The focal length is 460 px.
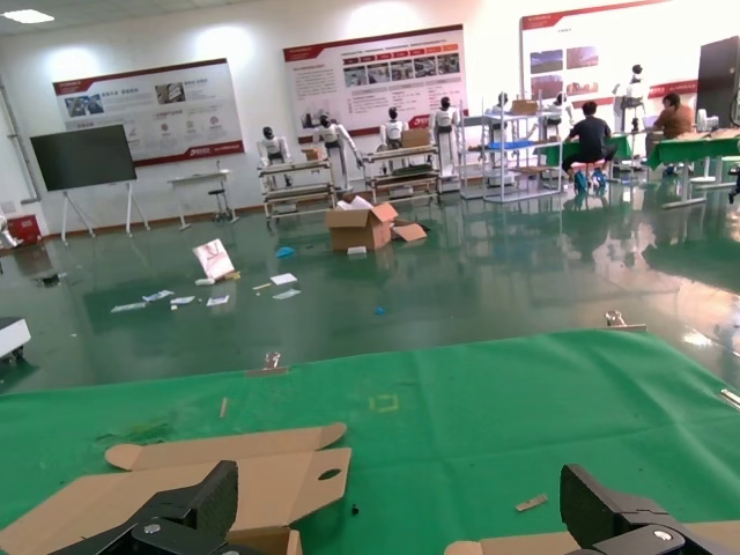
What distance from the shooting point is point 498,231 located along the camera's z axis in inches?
194.36

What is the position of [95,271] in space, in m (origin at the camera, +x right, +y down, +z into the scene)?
(-3.048, -0.101, 4.942)

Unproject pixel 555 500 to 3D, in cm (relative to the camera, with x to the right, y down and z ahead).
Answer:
(17.5, 21.0, 42.9)

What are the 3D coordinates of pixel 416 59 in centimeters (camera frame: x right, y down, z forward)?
(62.4, -311.1, 635.1)

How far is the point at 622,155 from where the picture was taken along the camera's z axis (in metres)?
5.870

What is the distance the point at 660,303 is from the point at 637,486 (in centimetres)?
286.9

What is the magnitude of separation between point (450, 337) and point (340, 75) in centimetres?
490.5

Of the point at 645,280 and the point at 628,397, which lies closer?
the point at 628,397

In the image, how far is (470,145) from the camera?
6.754 meters

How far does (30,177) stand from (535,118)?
677.6 cm

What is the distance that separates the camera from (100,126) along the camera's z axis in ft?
19.573

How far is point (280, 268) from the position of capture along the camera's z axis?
446.3 centimetres

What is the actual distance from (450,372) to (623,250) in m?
3.796

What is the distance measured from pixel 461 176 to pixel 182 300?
4567mm

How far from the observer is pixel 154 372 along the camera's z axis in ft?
8.694

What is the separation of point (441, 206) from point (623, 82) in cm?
282.0

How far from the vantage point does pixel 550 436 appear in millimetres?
520

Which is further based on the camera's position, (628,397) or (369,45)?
(369,45)

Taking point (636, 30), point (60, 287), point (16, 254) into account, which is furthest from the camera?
point (16, 254)

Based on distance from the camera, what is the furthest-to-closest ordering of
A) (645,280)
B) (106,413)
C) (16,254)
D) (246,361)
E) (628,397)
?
(16,254) > (645,280) > (246,361) > (106,413) > (628,397)

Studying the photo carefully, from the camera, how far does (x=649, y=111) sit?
230.78 inches

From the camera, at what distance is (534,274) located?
11.704ft
